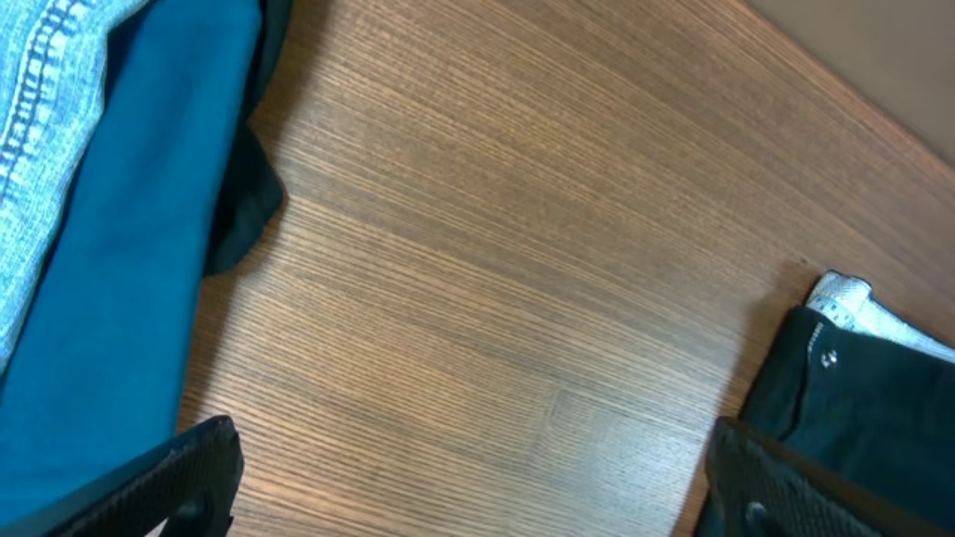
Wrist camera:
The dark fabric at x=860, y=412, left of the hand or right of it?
right
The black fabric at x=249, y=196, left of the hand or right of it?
left
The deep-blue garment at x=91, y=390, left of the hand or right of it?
left
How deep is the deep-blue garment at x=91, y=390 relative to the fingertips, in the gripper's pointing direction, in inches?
2.8 in
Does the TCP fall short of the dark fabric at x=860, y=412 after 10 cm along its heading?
yep
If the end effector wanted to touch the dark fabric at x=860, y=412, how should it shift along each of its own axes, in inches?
10.4 in right, 6.4 in down, 7.3 in forward
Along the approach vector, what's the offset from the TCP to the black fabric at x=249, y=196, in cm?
12.8 cm
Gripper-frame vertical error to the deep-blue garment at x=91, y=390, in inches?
1.9 in down
